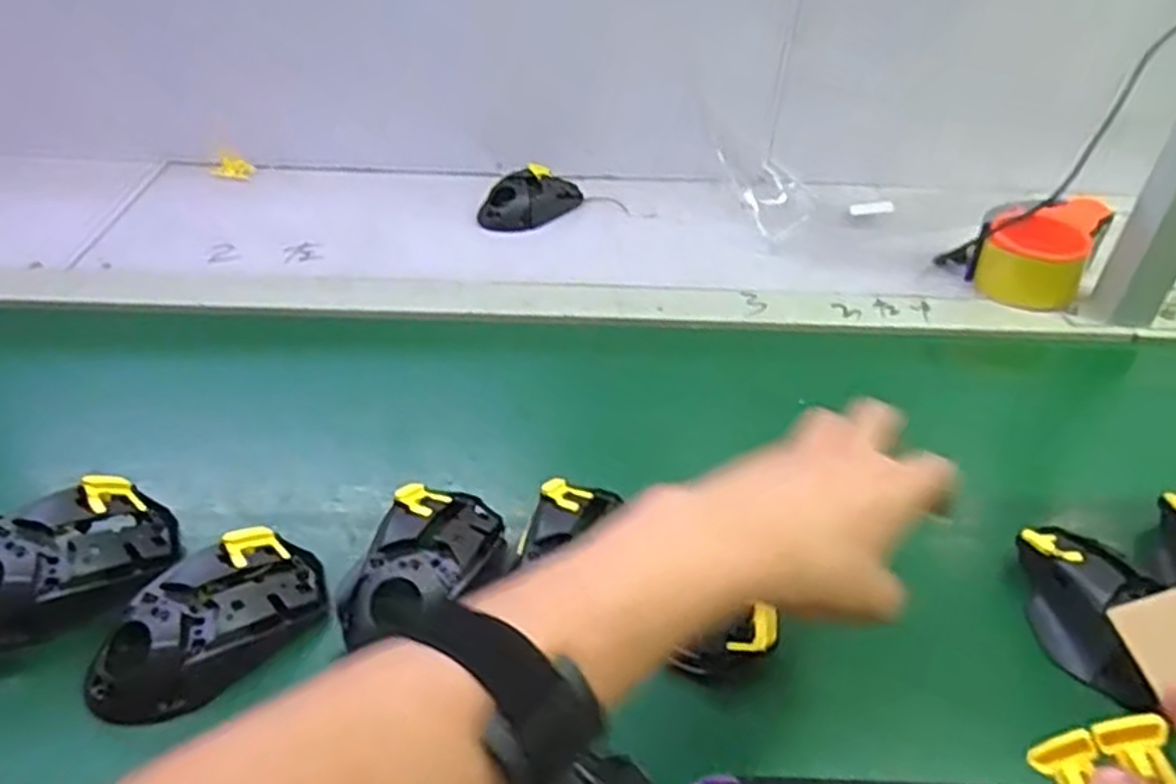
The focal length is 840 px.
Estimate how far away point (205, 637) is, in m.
0.402
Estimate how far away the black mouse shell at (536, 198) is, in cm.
83.1
